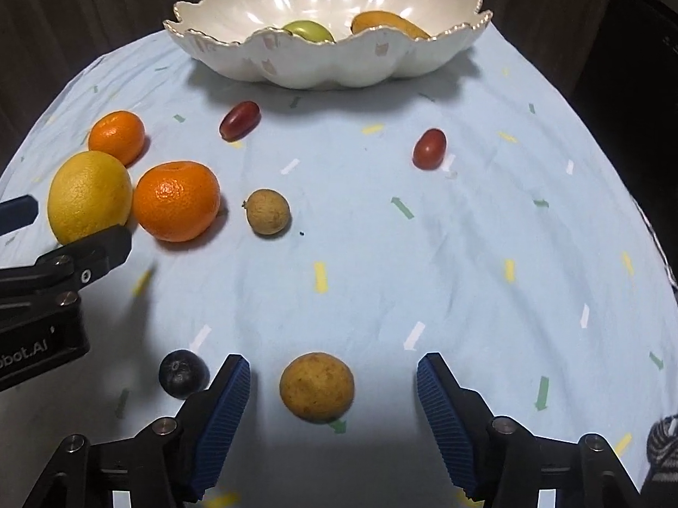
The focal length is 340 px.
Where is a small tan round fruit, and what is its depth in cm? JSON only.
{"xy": [317, 386], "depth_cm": 11.3}
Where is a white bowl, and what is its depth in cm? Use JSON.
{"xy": [233, 31], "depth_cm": 27.2}
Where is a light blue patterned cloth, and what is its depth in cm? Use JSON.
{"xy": [517, 261], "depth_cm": 15.5}
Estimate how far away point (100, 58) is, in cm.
31.1
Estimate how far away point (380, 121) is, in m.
0.210
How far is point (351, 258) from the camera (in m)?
0.161
